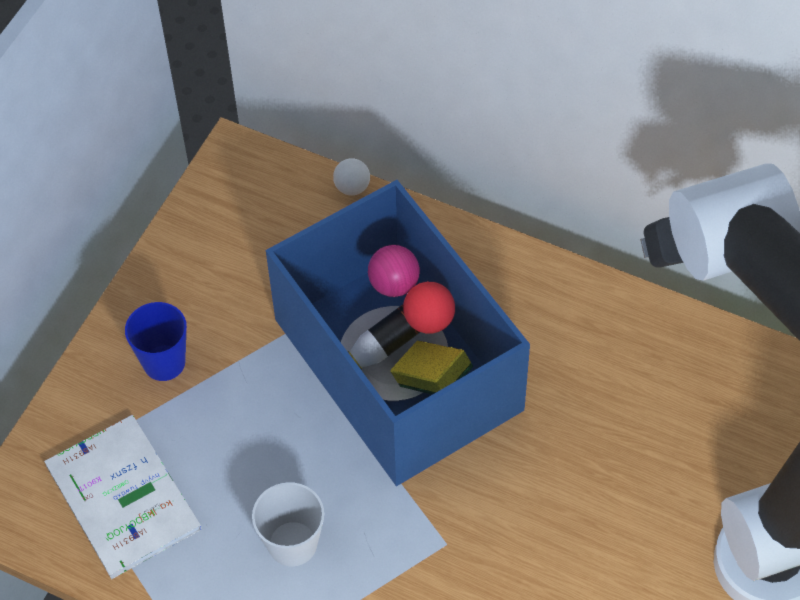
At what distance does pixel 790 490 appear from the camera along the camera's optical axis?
2009mm

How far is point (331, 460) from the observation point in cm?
237.3

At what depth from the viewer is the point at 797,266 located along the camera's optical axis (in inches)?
73.30

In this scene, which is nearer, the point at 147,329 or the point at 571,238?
the point at 147,329

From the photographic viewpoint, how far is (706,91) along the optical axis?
2237mm

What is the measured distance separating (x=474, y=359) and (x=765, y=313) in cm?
42.6

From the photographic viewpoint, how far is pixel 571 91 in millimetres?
2356

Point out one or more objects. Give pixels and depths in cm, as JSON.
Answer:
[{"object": "ball", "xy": [393, 270], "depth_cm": 234.1}]

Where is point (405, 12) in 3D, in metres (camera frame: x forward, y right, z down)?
(2.381, 0.007, -0.372)

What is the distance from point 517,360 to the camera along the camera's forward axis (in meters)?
2.278

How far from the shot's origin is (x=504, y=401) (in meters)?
2.349

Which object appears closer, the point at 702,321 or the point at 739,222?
the point at 739,222

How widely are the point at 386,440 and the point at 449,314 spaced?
18.8 centimetres

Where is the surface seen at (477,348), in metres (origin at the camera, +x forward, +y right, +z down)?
(2.429, 0.102, 0.064)

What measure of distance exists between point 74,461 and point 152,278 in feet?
0.979

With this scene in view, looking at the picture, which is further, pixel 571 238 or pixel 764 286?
pixel 571 238

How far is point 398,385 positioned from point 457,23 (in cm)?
47.7

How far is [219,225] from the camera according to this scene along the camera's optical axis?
101.26 inches
